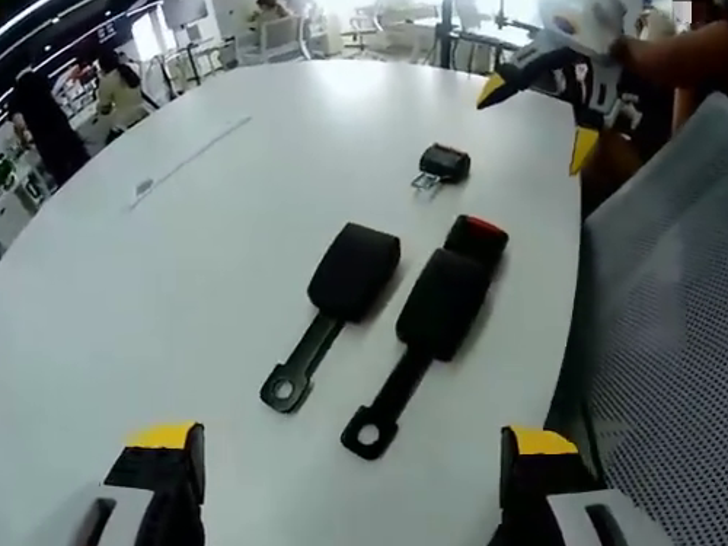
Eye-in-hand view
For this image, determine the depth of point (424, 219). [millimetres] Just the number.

282

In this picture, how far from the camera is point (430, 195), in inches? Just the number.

11.9

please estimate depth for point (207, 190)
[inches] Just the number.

13.4

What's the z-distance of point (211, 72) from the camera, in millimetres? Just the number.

2382

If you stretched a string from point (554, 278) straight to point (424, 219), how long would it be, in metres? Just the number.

0.132

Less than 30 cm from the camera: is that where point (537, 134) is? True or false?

False

